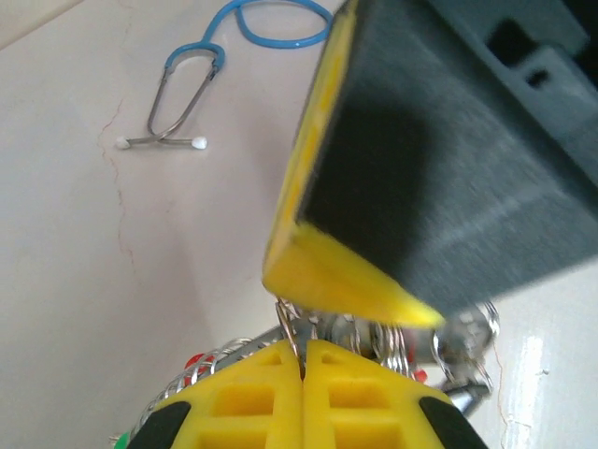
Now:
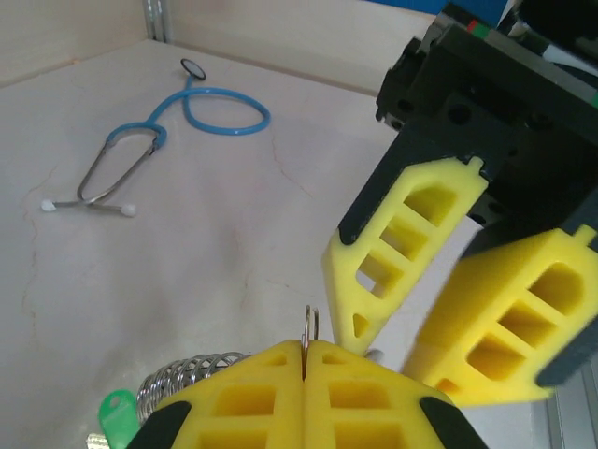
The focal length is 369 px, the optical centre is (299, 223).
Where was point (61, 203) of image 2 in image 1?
[134, 140]
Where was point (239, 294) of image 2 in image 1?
hidden
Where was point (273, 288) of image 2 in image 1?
hidden
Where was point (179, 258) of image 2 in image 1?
[256, 191]
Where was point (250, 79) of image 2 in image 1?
out of view
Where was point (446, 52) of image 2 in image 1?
moved
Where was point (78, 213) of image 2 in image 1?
[151, 150]
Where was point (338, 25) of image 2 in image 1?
out of view
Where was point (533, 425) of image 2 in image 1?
out of view
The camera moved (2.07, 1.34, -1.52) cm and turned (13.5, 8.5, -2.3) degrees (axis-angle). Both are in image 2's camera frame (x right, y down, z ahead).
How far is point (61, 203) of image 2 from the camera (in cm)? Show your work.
Same point in image 1: (134, 140)
Lens distortion: small
Without the rotation = (134, 140) rotated by (-13.5, -8.5, 2.3) degrees = (71, 217)
Parallax in y = 217 - 203 = 14 px
Pixels from centre = 217 - 223 = -6 px
Depth = (focal length * move down - pixels from centre * move ahead) / parallax = (369 * 1.34 - (-6) * (-1.52)) / 14 = (494.46 - 9.12) / 14 = 485.34 / 14 = 34.7 cm
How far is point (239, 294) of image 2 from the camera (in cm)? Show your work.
Same point in image 1: hidden, so can't triangulate
Estimated depth ≈ 29.8 cm
